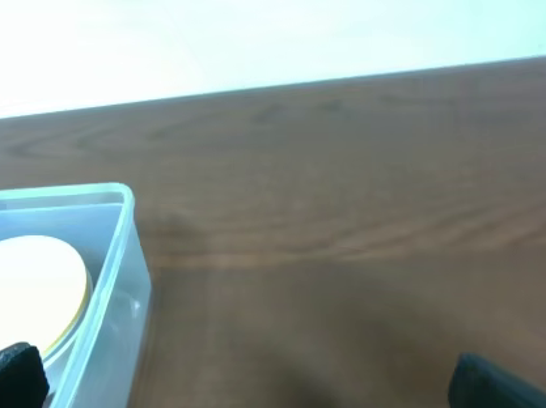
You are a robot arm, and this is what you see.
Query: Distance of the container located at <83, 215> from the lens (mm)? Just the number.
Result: 313
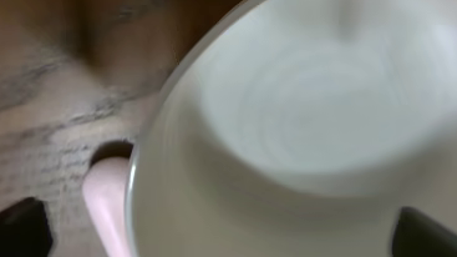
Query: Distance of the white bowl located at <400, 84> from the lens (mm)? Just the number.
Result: 133
